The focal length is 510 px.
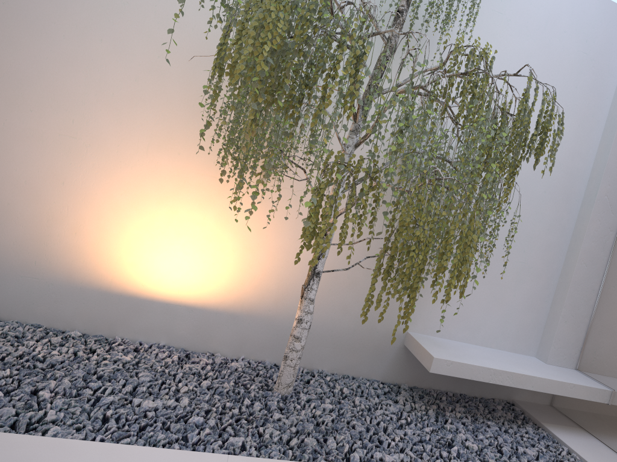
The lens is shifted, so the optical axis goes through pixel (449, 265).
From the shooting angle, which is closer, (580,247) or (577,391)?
(577,391)

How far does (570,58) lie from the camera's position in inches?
160

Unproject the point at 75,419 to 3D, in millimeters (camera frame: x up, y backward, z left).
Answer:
(-652, -2138, 1575)

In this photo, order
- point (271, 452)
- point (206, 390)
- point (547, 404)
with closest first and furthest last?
point (271, 452) < point (206, 390) < point (547, 404)

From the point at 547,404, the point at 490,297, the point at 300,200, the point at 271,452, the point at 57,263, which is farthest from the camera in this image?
the point at 547,404

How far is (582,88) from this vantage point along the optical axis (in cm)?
412

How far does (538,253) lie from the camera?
418cm

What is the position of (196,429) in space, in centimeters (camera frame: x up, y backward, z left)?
(-75, -232, 115)

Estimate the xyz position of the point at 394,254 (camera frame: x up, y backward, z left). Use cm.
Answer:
(5, -232, 26)

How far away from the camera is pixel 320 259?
306 cm

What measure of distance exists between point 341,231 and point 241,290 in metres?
1.52

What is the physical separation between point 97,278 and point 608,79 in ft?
13.1

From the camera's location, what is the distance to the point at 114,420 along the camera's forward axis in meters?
2.22

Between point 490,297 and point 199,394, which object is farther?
point 490,297

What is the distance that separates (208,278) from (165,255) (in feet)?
0.97

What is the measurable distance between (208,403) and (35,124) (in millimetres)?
1973

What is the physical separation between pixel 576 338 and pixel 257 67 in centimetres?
323

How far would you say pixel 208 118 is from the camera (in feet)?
10.7

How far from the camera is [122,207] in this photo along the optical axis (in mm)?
3160

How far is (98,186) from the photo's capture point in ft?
10.2

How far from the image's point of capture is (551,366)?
406cm

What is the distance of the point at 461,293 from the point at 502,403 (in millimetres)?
1868

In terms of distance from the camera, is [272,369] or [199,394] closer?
[199,394]
